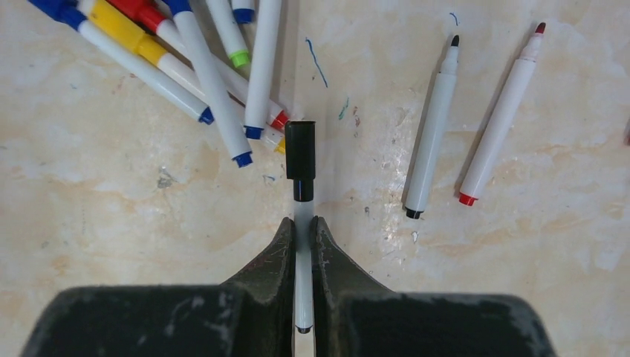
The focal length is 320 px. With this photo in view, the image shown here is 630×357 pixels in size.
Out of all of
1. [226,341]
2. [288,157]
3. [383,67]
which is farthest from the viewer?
[383,67]

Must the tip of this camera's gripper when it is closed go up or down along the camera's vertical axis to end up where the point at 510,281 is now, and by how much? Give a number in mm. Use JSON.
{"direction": "down", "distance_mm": 36}

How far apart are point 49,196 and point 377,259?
187mm

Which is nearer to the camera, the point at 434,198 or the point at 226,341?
the point at 226,341

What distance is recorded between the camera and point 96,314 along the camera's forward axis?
33mm

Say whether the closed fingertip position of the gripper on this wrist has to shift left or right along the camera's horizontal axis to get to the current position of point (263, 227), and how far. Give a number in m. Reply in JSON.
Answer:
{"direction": "left", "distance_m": 0.025}

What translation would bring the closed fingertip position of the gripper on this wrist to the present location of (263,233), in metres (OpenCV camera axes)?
(-0.025, 0.009, 0.029)

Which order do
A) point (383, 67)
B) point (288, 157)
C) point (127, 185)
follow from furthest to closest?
point (127, 185), point (383, 67), point (288, 157)

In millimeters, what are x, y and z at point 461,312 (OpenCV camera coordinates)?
(15, 14, 33)

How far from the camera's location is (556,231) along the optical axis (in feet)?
0.56

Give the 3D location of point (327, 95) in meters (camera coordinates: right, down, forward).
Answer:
(0.006, -0.042, 0.158)

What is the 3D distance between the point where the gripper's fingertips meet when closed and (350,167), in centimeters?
3.9

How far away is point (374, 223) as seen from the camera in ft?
0.57

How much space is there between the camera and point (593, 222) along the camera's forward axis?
0.17 m

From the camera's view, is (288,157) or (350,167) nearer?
(288,157)

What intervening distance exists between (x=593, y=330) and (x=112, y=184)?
0.28m

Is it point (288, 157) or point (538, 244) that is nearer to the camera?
point (288, 157)

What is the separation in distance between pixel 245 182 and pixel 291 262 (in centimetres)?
8.7

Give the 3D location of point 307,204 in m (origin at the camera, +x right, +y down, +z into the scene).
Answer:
(-0.003, 0.010, 0.138)

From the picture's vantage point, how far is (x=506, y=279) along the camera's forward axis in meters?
0.18

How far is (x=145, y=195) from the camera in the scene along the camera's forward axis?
0.17 meters

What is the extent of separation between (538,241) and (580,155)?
0.158 ft

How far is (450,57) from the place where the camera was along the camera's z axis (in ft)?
0.48

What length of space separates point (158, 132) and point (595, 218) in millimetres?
233

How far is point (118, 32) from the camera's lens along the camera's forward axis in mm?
143

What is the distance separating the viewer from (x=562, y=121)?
0.509 ft

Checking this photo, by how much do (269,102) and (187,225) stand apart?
83 mm
